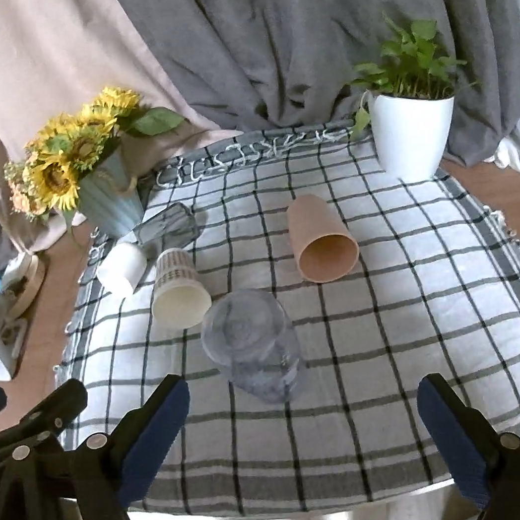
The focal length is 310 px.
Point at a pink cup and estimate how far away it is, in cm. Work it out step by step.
Position in the image: (324, 248)
Opposite edges: (309, 194), (335, 280)
Size in the image = √((335 - 309)² + (280 - 194)²) = 90 px
Real size ≈ 11.8 cm
Distance from the camera = focal length · real size / size in the image = 310 · 11.8 / 90 = 40.6 cm
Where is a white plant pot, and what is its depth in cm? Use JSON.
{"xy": [410, 129], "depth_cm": 38.6}
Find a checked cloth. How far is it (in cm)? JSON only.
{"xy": [442, 292], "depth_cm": 33.9}
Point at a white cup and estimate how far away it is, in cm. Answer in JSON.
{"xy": [180, 299], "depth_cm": 34.0}
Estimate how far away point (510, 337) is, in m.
0.29
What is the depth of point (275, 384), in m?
0.24
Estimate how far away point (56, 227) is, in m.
0.59
